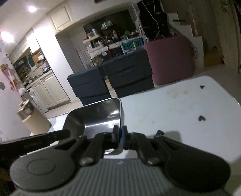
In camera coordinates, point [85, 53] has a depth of two hundred seventeen centimetres.
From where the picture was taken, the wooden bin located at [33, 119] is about forty-six centimetres away.
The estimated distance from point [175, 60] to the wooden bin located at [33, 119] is one hundred eighty-nine centimetres.
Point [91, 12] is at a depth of one hundred twenty-seven centimetres.
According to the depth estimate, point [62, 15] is one hundred twenty-three centimetres from the camera.
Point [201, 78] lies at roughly forty-five centimetres from the camera.
